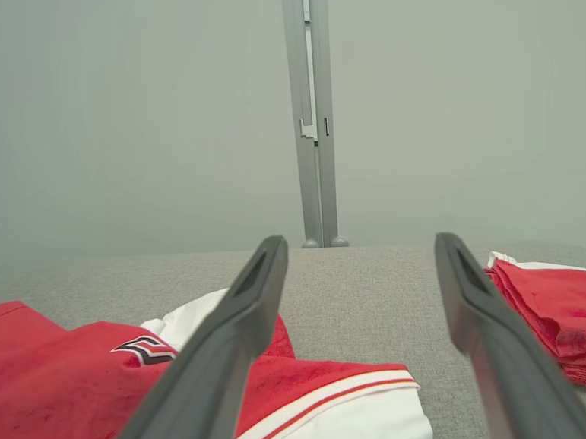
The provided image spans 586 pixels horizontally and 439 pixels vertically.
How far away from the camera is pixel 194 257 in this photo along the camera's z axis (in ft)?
1.76

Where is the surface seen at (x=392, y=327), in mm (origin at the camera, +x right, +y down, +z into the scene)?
(92, 100, 337)

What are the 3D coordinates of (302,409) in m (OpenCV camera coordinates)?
(0.006, 0.120, 0.237)

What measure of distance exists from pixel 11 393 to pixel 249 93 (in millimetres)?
596

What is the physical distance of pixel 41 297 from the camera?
1.505 feet

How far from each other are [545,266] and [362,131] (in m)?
0.47

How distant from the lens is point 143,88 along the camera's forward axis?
29.82 inches

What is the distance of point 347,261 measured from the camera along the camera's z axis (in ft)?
1.56

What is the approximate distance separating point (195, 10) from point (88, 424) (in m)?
0.67

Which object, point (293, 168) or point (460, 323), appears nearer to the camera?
point (460, 323)

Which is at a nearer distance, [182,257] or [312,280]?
[312,280]

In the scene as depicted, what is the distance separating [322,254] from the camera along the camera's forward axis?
0.51 meters

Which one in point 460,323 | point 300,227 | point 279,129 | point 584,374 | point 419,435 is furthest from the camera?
point 300,227

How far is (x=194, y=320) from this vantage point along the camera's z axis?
0.34m

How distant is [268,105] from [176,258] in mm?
360

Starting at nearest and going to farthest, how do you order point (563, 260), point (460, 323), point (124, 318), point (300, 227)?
1. point (460, 323)
2. point (124, 318)
3. point (563, 260)
4. point (300, 227)

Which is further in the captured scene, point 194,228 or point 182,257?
point 194,228

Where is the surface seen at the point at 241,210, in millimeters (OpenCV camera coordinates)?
(-109, -19, 829)

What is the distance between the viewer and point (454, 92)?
27.18 inches

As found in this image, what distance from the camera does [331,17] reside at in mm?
675

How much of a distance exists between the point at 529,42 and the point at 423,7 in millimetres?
212

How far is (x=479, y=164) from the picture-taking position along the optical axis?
734mm

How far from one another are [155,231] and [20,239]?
318 millimetres
